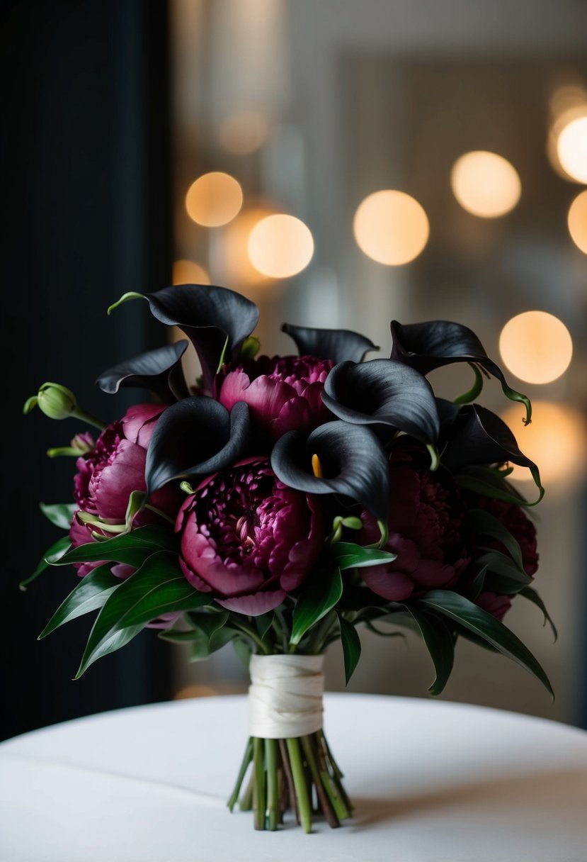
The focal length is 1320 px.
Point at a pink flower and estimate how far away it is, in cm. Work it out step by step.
Location: (118, 480)
Edge pixels: (82, 575), (142, 404)
Span in the image = sqrt((142 - 82)^2 + (575 - 404)^2) = 181 px
Real span ≈ 11.1 cm
Distance from the camera = focal length * real span / span in the image = 1320 * 11.1 / 181 = 81.0 cm
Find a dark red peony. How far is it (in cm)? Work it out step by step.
Location: (248, 537)
Edge pixels: (248, 613), (250, 458)
Span in the image = sqrt((250 - 248)^2 + (613 - 458)^2) = 155 px
Real span ≈ 9.0 cm
Distance from the camera = focal length * real span / span in the image = 1320 * 9.0 / 155 = 76.6 cm
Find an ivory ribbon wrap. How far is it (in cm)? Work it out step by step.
Location: (285, 695)
Edge pixels: (272, 739), (296, 655)
Span in the image = sqrt((296 - 272)^2 + (739 - 655)^2) = 87 px
Real span ≈ 5.7 cm
Distance from the camera = focal length * real span / span in the image = 1320 * 5.7 / 87 = 86.5 cm
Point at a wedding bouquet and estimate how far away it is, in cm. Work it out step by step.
Location: (294, 517)
Edge pixels: (49, 453), (535, 569)
Span in the image = sqrt((535 - 49)^2 + (569 - 453)^2) = 500 px
Real span ≈ 30.3 cm
Distance from the camera = focal length * real span / span in the image = 1320 * 30.3 / 500 = 80.0 cm
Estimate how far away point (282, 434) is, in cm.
79.3
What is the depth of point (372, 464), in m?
0.742
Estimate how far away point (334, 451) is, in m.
0.777
